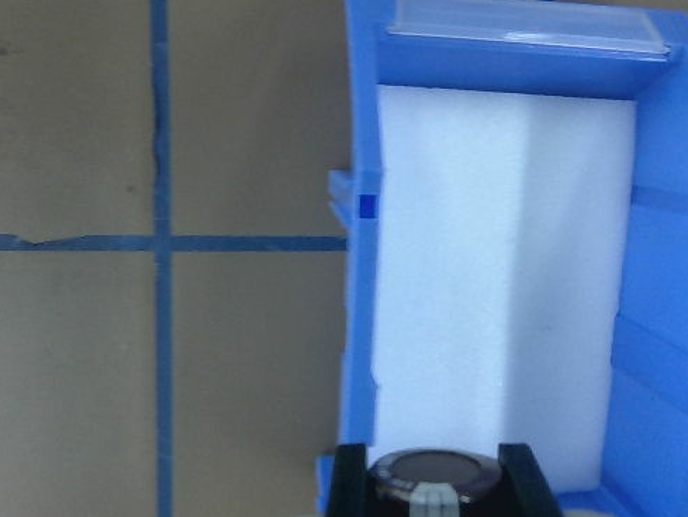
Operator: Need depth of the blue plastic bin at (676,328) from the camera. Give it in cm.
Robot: 37.7 centimetres
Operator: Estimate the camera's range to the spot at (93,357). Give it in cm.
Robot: 41.7 centimetres
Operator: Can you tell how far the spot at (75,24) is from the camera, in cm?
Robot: 37.8 centimetres
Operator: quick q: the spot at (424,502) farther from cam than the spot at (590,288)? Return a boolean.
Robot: false
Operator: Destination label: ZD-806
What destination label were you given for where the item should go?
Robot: ZD-806
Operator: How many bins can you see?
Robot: There is one bin in view.
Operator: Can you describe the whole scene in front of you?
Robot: A blue plastic bin with a white liner on its bottom fills the right side of the view, and nothing is lying on the liner in the part I can see. To the left is a plain brown surface with strips of blue tape crossing it. Part of a dark gripper shows at the bottom edge.
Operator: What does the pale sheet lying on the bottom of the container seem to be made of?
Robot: It looks like it is made of soft white foam.
